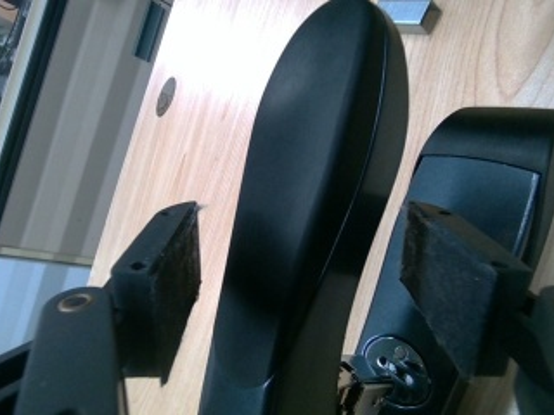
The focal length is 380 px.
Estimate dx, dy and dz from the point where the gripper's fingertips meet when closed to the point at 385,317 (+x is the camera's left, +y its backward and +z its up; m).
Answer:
(-0.038, -0.041, -0.038)

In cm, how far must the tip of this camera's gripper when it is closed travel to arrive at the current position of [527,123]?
9.4

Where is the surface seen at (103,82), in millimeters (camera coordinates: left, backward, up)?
(632, -1335, 455)

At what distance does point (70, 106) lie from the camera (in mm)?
1279

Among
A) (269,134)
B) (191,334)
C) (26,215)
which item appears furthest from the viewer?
(26,215)

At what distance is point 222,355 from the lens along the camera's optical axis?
9.0 centimetres

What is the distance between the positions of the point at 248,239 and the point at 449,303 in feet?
0.16

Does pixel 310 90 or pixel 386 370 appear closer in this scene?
pixel 310 90

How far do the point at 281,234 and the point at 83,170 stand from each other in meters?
1.45

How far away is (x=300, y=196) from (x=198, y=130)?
0.29 m

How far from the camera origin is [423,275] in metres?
0.09

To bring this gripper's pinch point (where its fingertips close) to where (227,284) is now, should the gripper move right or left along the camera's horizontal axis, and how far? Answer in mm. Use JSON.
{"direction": "left", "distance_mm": 18}

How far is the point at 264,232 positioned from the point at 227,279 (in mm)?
17

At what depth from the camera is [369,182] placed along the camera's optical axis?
0.08 metres

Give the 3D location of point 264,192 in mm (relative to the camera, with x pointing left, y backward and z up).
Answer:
(3, -91, 4)

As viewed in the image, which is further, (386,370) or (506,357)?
(386,370)

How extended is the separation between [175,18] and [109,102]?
3.337ft

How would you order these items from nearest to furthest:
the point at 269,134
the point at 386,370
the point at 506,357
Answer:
the point at 506,357 < the point at 269,134 < the point at 386,370

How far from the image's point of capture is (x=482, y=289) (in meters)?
0.07

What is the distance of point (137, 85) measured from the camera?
1.42 metres

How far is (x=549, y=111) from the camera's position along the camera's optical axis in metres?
0.14

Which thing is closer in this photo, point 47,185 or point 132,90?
point 47,185

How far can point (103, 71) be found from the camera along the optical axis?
4.355ft

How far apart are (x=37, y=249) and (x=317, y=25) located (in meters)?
1.48

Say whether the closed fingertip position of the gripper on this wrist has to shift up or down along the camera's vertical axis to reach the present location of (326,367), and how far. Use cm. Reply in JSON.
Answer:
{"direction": "down", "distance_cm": 2.7}

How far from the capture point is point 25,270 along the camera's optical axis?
1236 mm

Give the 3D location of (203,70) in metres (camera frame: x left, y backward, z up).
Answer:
(0.075, -0.380, 0.140)
